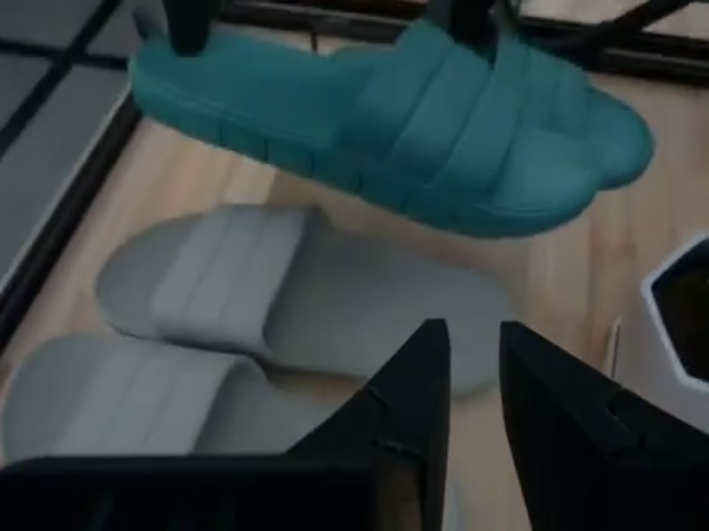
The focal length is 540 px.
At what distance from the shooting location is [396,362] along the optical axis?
8.4cm

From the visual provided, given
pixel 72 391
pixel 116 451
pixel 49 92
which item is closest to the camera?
pixel 116 451

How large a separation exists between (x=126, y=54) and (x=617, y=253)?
201.7cm

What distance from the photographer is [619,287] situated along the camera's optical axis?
1.679 ft

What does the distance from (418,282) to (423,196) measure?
98 millimetres

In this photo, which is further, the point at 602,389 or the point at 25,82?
the point at 25,82

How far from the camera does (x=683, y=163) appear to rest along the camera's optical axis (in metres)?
0.585

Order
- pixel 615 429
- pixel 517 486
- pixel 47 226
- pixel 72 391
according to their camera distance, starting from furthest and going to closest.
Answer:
pixel 47 226, pixel 517 486, pixel 72 391, pixel 615 429

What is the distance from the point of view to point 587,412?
64mm

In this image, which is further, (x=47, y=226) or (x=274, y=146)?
(x=47, y=226)

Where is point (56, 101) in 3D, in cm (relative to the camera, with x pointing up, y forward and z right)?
(55.6, 195.1, -99.8)

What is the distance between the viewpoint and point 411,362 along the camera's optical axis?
83 mm

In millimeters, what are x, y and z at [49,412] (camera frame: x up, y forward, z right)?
(-77, 306, -158)

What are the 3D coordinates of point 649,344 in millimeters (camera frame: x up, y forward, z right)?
(-56, 357, 207)

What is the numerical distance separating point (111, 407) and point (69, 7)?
2408mm

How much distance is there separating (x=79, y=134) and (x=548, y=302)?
1.781 meters

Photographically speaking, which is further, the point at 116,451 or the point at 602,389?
the point at 116,451

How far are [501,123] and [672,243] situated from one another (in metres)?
0.380

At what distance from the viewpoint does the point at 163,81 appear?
1.021ft

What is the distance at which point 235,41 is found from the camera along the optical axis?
33.6 cm

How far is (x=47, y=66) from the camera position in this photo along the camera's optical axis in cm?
204.4

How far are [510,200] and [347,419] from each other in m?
0.200

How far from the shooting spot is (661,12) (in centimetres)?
59.1
